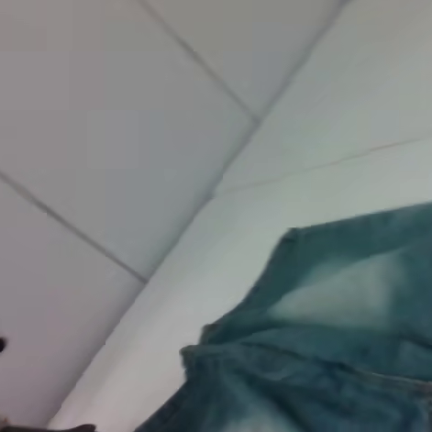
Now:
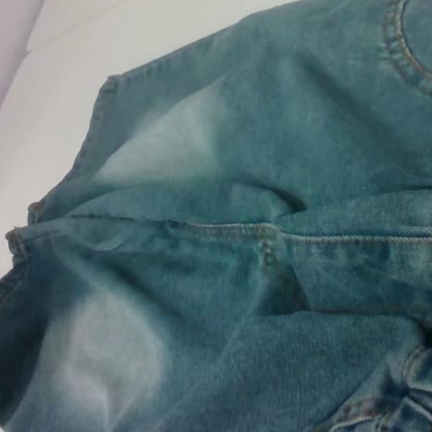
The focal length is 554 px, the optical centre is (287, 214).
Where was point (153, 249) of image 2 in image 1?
[318, 386]
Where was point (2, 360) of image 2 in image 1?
out of view
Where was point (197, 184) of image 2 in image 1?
[369, 335]
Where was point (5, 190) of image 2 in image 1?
[176, 309]
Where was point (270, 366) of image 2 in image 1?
out of view
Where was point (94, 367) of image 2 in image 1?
out of view
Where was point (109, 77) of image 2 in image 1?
[290, 228]
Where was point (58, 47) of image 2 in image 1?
[244, 198]
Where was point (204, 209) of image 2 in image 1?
[375, 359]
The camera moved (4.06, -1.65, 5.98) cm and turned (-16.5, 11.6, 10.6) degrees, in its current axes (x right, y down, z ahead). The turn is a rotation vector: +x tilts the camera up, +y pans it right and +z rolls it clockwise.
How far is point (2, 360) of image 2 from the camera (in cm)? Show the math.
Same point in image 1: out of view, so can't triangulate
Depth ≈ 49.6 cm
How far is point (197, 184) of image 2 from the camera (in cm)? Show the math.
Same point in image 1: (369, 335)
Lens distortion: small
Corrected for the turn = (369, 335) rotated by (16.5, -11.6, -10.6) degrees = (261, 167)
Disparity in x = 261 - 197 = 64 px
Pixels from centre = 261 - 287 = -26 px
Depth = (focal length × move right - pixels from centre × move ahead) / disparity = (554 × 4.06 - (-26) × 5.98) / 64 = (2249.24 - (-155.48)) / 64 = 2404.72 / 64 = 37.6 cm
